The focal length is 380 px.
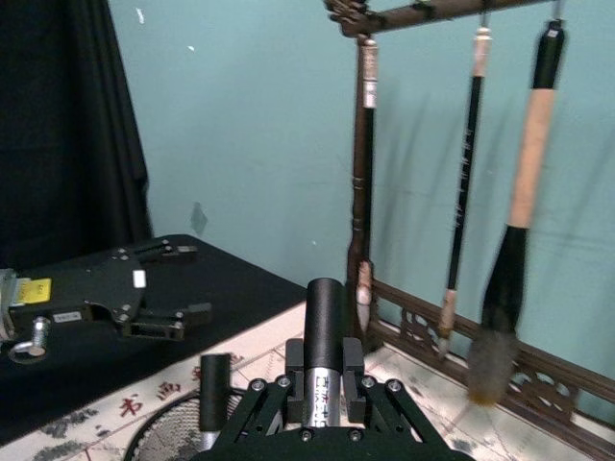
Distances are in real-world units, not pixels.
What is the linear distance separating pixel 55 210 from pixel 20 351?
0.651 metres

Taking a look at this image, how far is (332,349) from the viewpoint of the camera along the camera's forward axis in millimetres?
161

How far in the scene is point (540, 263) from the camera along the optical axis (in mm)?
353

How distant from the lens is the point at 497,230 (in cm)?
37.4

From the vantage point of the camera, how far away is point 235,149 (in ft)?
2.140

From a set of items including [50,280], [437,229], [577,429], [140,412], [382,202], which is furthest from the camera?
[382,202]

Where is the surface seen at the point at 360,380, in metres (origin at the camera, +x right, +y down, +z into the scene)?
(0.022, 0.059, 0.148)

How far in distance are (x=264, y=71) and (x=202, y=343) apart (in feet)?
1.278

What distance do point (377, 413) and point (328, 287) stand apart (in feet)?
0.193

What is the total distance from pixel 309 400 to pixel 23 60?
0.905 metres

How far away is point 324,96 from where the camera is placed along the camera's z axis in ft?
1.615

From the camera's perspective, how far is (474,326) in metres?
0.296

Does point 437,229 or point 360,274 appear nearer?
point 360,274

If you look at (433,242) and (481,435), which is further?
(433,242)

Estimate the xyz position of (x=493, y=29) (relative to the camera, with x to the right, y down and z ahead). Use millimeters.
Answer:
(169, -180, 335)

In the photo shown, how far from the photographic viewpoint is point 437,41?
0.370 meters

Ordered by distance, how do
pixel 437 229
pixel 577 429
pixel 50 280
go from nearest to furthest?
pixel 577 429, pixel 50 280, pixel 437 229

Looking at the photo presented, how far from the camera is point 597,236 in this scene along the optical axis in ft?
1.040

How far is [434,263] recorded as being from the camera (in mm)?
434

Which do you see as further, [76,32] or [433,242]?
[76,32]

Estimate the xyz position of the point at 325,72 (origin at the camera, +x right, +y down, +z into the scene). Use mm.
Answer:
(26, -202, 482)

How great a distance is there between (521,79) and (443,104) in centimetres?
7.2

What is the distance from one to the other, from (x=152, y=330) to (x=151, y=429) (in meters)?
0.096
